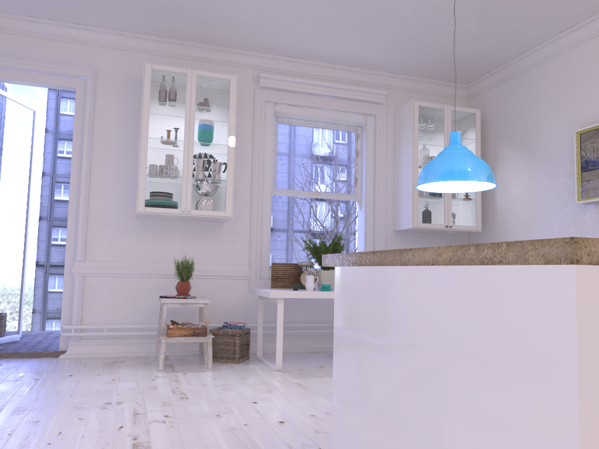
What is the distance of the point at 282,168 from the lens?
17.5 ft

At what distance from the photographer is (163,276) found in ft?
15.6

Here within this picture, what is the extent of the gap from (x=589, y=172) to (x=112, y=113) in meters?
4.14

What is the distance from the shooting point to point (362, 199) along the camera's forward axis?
18.2 feet

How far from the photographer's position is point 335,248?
4.68m

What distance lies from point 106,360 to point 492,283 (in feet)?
13.1

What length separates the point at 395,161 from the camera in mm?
5557

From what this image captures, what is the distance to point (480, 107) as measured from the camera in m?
5.72

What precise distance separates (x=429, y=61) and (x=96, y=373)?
418 centimetres

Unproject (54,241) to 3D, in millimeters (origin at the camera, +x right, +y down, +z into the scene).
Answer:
(-3570, 251, 7546)

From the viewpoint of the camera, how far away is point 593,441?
82 cm

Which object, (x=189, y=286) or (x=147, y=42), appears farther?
(x=147, y=42)

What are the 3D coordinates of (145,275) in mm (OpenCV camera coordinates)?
(-1395, 458, 4694)

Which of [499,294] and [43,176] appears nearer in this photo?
[499,294]

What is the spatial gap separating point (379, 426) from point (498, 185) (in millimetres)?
4447

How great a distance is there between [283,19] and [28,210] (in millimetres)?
3240

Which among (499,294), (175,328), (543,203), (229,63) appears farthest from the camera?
(229,63)

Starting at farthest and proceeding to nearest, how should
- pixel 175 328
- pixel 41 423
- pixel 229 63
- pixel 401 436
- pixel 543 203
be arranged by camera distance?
1. pixel 229 63
2. pixel 543 203
3. pixel 175 328
4. pixel 41 423
5. pixel 401 436

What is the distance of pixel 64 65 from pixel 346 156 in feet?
9.35

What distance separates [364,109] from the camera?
18.1 ft

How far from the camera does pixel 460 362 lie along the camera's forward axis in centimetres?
111

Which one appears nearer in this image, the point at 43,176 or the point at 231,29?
the point at 231,29

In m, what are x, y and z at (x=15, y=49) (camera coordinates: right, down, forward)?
(-2.47, -1.53, 4.52)
